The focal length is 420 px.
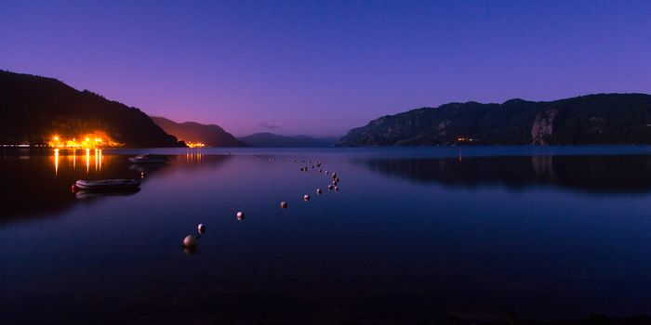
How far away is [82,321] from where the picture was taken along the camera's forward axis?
9727 millimetres

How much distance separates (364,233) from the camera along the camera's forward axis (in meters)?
20.0

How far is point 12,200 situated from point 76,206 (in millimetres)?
6372

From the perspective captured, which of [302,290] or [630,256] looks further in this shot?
[630,256]

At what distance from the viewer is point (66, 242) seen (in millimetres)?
18031

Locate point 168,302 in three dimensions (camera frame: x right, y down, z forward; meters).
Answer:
(-4.09, 3.65, 10.93)

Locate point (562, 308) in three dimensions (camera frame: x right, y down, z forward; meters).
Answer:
(6.00, 3.72, 10.62)

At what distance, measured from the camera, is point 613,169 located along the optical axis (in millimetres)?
63219

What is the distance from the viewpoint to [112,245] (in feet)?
57.6

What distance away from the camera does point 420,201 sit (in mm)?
31438

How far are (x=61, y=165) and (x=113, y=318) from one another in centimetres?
7528

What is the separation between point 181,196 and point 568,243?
1115 inches

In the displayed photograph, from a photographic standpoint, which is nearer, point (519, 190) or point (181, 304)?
point (181, 304)

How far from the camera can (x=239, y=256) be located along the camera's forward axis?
51.5ft

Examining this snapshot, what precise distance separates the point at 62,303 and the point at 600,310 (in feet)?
45.1

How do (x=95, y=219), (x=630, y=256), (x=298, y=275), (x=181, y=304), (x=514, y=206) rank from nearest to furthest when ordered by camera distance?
(x=181, y=304) < (x=298, y=275) < (x=630, y=256) < (x=95, y=219) < (x=514, y=206)

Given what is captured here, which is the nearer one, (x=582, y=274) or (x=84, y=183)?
(x=582, y=274)

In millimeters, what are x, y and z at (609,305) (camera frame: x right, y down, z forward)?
(7367, 3726, 10859)

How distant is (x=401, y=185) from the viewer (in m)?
44.1

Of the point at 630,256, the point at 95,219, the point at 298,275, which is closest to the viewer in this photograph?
the point at 298,275

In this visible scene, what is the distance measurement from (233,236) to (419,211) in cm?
1287

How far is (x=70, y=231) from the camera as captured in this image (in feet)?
66.7

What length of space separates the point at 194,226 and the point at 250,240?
5.07 metres
